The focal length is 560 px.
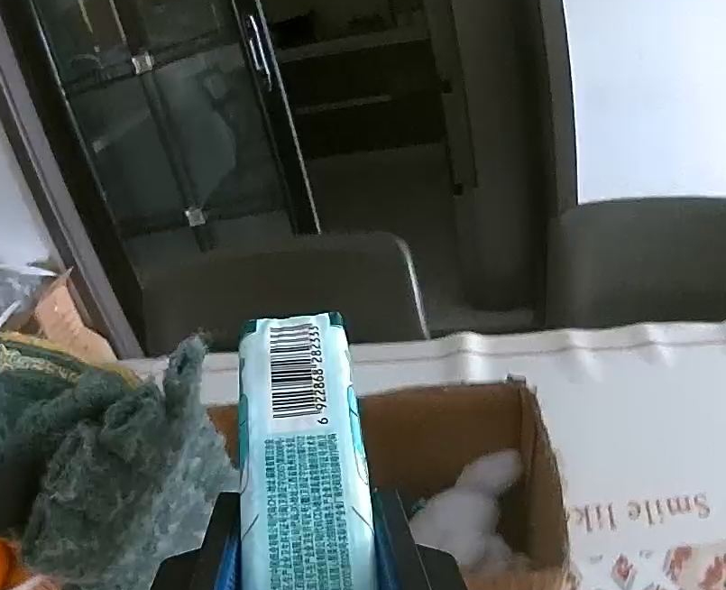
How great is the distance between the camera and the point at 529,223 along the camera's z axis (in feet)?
5.542

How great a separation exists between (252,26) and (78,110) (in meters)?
0.618

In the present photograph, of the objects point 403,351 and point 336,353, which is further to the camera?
point 403,351

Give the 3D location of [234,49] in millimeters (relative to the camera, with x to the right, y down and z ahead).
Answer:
(-326, -668, 1364)

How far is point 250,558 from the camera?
0.094 metres

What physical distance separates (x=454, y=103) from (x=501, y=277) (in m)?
0.601

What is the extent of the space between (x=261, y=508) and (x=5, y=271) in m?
1.839

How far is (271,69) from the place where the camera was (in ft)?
4.539

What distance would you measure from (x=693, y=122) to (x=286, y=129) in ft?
3.601

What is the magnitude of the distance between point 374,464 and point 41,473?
0.968 ft

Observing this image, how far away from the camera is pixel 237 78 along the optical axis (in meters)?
1.410

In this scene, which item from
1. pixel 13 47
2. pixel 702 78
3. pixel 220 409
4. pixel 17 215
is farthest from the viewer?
pixel 17 215

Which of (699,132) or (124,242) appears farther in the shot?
(124,242)

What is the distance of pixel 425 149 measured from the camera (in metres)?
3.295

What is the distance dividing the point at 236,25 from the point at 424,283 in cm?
117.5

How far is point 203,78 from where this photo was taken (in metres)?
1.416

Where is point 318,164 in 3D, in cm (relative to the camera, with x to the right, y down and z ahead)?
(-26.6, -82.5, 344.2)

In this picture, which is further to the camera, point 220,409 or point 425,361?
point 425,361

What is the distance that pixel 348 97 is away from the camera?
3158 mm

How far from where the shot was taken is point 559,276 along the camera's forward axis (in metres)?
0.658

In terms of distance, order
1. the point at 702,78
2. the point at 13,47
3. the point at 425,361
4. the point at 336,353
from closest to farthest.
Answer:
the point at 336,353
the point at 425,361
the point at 702,78
the point at 13,47

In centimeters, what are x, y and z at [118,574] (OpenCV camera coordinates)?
(-6.8, 7.7, 13.0)

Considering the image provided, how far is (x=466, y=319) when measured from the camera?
73.74 inches
